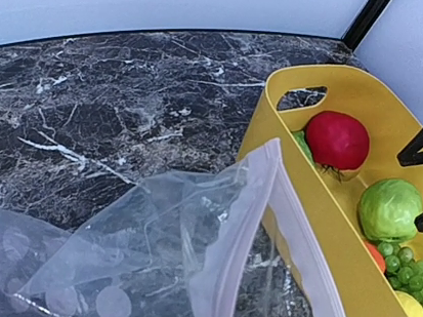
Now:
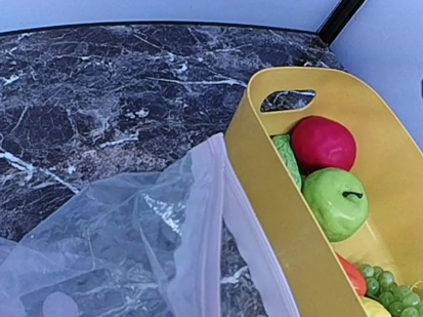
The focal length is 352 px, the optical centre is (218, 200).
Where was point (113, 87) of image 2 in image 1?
[156, 88]
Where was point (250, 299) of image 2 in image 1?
[289, 282]
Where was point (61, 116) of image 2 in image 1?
[110, 113]
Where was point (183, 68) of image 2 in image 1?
[220, 71]
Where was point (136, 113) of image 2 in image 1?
[179, 111]
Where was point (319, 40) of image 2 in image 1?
[343, 46]
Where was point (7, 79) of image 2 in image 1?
[56, 79]
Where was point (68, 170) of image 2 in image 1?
[118, 162]
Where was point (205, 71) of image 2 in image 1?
[240, 74]
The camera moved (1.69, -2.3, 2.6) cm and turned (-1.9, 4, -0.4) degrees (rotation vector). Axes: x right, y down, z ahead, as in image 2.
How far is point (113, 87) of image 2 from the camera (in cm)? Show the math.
Same point in image 1: (156, 88)
Lens distortion: too large to triangulate
Estimated depth ≈ 38.0 cm
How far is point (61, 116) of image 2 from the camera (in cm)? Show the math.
Same point in image 1: (110, 113)
Lens distortion: too large to triangulate
Estimated depth ≈ 33.5 cm
